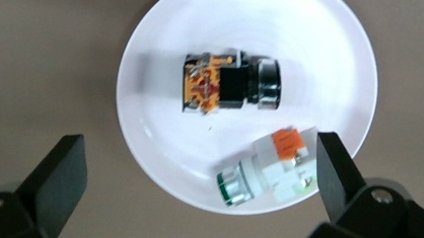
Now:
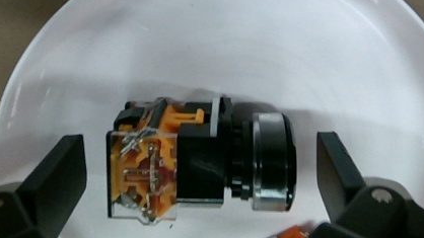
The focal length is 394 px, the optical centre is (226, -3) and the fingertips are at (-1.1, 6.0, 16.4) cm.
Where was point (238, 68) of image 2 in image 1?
[250, 35]
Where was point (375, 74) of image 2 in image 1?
[326, 40]
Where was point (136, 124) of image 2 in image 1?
[196, 63]
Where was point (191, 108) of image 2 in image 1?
[224, 56]
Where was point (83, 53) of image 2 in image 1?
[164, 26]
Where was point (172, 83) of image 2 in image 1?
[213, 43]
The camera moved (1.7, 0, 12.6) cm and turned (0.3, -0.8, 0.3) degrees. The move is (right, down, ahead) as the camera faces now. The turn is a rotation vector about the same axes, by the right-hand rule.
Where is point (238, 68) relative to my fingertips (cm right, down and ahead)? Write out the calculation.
Match in image 1: (250, 35)
Lens distortion: small
With the camera's turn undone = (250, 35) rotated by (-0.3, 0.8, -0.3) degrees = (256, 37)
Disparity in y = 37 - 68 = -31 px
Pixels from centre = 37 - (-3) = 40 px
Depth = (focal length · move down - pixels from centre · move ahead) / disparity = (394 · 0 - 40 · 12.6) / (-31) = (0 - 504) / (-31) = -504 / (-31) = 16.3 cm
Right of the camera = (x - centre x) · depth / focal length = (238 - 226) · 16.3 / 394 = 0.5 cm
Down from the camera = (y - centre y) · depth / focal length = (68 - (-3)) · 16.3 / 394 = 2.9 cm
Offset = (right, down, depth) - fingertips = (0.5, 2.9, 16.3) - (-1.1, 6.0, 16.4) = (1.6, -3.1, -0.1) cm
Between the fingers? no
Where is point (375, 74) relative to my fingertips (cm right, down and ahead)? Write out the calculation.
Match in image 1: (326, 40)
Lens distortion: small
With the camera's turn undone = (326, 40) rotated by (-0.3, 0.8, -0.3) degrees = (332, 42)
Disparity in x = 332 - 375 = -43 px
Pixels from centre = 332 - 226 = 106 px
Depth = (focal length · move right - pixels from centre · move ahead) / disparity = (394 · 1.7 - 106 · 12.6) / (-43) = (669.8 - 1335.6) / (-43) = -665.8 / (-43) = 15.5 cm
Right of the camera = (x - centre x) · depth / focal length = (375 - 226) · 15.5 / 394 = 5.9 cm
Down from the camera = (y - centre y) · depth / focal length = (74 - (-3)) · 15.5 / 394 = 3.0 cm
Offset = (right, down, depth) - fingertips = (5.9, 3.0, 15.5) - (-1.1, 6.0, 16.4) = (7.0, -3.0, -0.9) cm
Between the fingers? no
